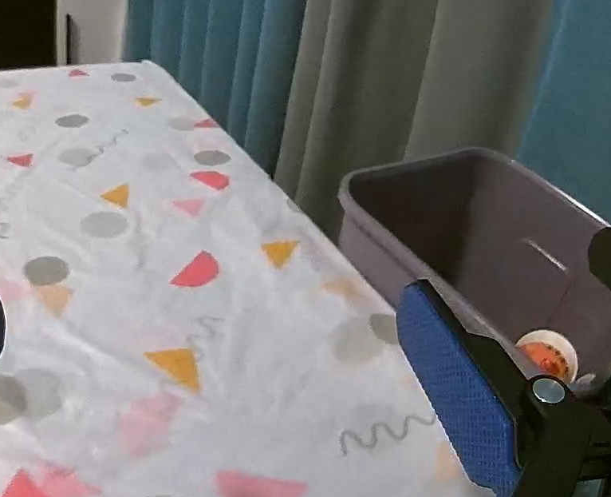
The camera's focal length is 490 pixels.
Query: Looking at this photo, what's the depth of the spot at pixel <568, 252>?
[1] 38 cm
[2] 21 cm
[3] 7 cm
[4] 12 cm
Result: 1
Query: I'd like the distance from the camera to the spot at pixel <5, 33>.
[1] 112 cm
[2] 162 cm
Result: 1
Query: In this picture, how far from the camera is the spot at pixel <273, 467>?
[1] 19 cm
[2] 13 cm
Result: 1
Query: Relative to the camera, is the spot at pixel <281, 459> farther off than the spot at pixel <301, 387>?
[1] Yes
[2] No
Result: 2
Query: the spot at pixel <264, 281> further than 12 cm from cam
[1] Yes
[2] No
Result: 1
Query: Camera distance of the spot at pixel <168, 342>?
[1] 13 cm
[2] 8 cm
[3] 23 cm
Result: 3
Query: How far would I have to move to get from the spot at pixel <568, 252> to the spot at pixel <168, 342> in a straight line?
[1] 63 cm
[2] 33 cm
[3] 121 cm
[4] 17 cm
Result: 2
